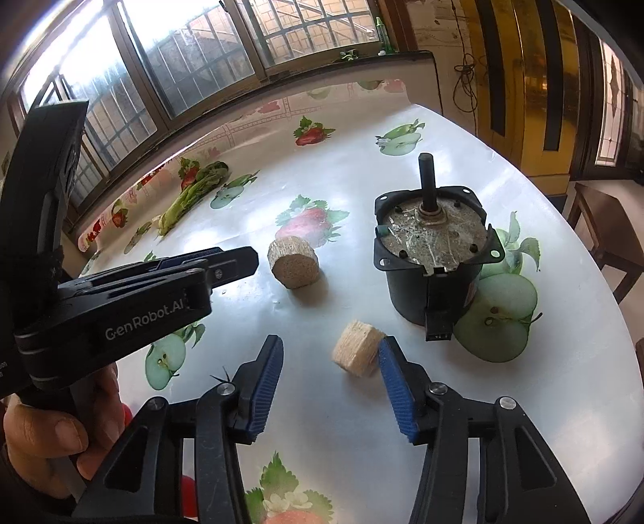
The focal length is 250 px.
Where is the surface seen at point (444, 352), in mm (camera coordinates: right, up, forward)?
(66, -43, 126)

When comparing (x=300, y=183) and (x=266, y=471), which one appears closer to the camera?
(x=266, y=471)

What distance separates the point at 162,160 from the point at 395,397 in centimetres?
149.8

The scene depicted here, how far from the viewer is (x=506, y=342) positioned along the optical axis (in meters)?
0.111

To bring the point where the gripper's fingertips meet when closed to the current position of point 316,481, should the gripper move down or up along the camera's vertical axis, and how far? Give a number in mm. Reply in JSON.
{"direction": "down", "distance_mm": 73}

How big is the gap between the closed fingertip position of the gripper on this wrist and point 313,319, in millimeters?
40

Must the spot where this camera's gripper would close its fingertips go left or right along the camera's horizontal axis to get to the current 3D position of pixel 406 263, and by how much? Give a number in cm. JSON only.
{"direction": "right", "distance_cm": 3.2}

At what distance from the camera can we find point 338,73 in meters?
0.802

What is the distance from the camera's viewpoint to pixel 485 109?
0.808m

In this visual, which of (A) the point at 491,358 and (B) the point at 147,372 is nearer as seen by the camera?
(A) the point at 491,358

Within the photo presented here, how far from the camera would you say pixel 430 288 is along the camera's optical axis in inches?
4.21

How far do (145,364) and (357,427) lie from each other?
0.677 feet

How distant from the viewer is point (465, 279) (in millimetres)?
102

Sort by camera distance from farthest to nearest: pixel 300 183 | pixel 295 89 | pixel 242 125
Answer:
pixel 295 89, pixel 242 125, pixel 300 183

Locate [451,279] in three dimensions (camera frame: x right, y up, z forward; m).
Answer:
(0.055, -0.001, 0.101)

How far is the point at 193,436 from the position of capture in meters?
0.062

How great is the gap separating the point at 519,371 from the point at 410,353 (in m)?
0.067

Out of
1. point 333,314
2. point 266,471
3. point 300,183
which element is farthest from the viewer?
point 300,183

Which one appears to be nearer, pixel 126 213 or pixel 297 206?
pixel 297 206

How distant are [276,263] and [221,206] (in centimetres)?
21.7

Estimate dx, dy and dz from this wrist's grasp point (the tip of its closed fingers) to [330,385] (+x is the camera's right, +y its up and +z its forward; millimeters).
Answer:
(0, -26, 5)

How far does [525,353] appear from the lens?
0.332 feet

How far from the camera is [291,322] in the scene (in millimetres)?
170

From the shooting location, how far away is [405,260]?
4.05 inches

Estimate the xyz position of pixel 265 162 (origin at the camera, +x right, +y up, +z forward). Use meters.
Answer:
(-0.109, 0.197, 0.383)

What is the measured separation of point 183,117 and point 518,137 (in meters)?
1.645

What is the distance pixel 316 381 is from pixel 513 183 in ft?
0.638
